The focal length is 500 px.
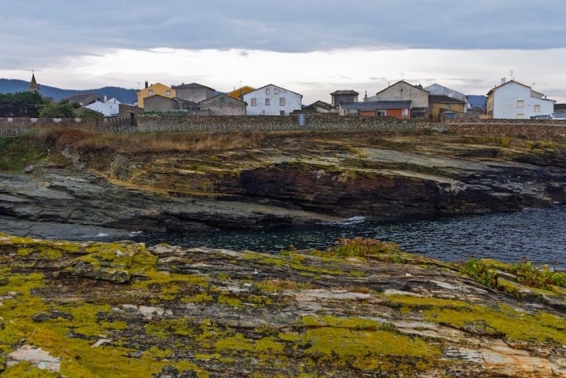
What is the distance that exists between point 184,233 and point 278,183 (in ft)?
41.8

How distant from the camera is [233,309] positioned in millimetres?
12641

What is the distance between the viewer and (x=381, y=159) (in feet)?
203

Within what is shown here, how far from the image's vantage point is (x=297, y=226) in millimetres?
54156

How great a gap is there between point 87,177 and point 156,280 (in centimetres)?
4676

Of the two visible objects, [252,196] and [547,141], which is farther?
[547,141]

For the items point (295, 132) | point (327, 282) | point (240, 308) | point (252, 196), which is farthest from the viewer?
point (295, 132)

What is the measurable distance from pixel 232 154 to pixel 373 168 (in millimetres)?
17288

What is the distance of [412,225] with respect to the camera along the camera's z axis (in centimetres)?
5191

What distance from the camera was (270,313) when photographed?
1257cm

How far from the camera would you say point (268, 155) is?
60969mm

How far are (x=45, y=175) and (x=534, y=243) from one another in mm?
50796

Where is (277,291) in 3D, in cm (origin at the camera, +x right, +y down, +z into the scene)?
(-16, 284, 1373)

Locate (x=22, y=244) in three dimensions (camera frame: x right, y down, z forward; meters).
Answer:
(-8.07, 1.70, 15.41)

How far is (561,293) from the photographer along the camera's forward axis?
16.6 metres

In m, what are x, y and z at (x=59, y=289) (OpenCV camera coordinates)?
(-5.80, 2.61, 12.90)

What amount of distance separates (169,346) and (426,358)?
5656mm

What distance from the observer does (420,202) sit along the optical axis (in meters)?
59.2

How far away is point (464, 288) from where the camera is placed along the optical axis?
49.9ft

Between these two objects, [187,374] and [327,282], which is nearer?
[187,374]

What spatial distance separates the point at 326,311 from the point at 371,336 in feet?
5.06

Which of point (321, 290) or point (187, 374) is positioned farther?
point (321, 290)

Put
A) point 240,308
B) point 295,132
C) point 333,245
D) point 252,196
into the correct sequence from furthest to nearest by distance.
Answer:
point 295,132 → point 252,196 → point 333,245 → point 240,308
